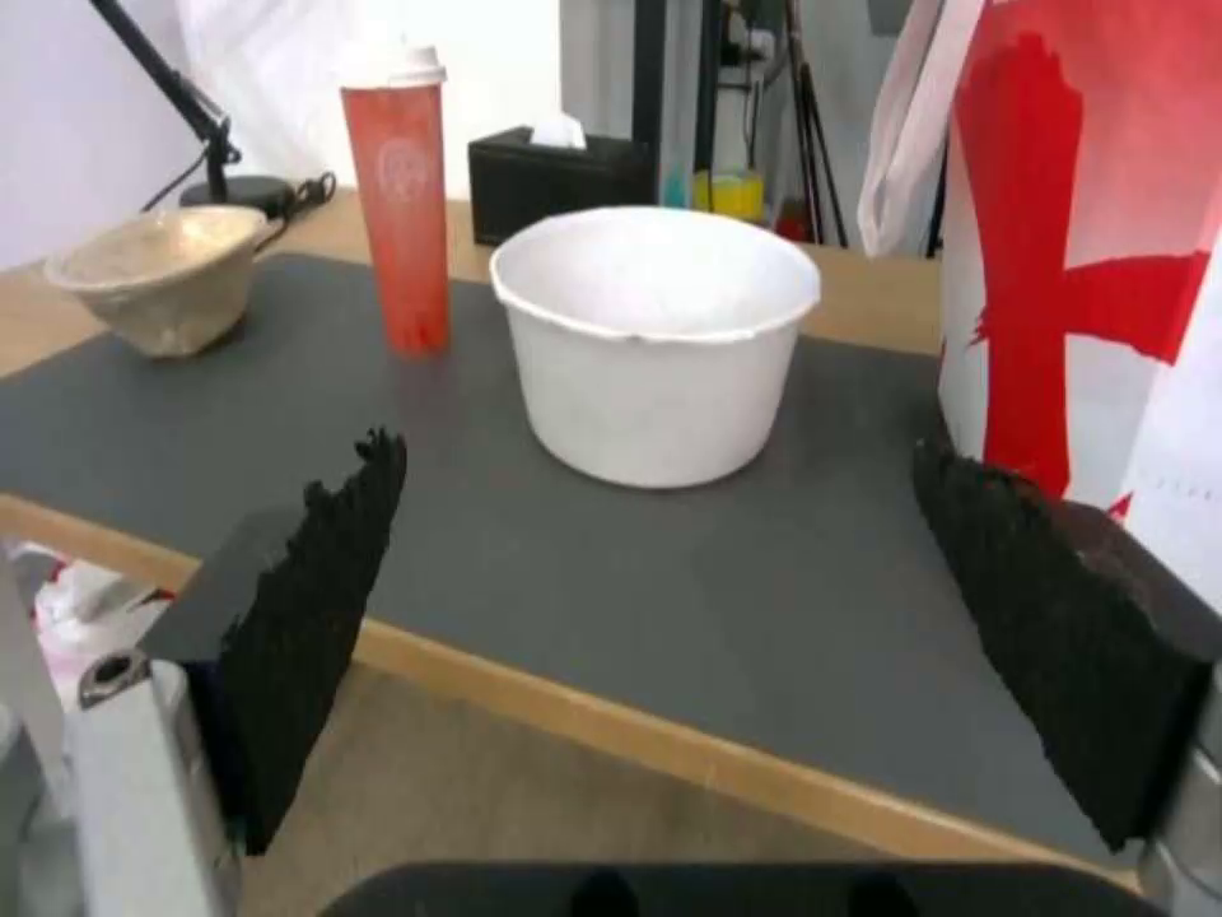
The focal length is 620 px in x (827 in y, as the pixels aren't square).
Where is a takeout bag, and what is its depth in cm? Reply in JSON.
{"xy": [1094, 254], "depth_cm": 24.1}
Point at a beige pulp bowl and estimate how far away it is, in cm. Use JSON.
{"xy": [158, 277], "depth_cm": 47.6}
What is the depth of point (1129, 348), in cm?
23.4
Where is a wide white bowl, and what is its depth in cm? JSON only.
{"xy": [656, 338], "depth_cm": 35.0}
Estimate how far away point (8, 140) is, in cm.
95.4
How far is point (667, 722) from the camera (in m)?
0.297
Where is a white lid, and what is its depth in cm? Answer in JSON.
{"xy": [402, 68], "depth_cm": 46.1}
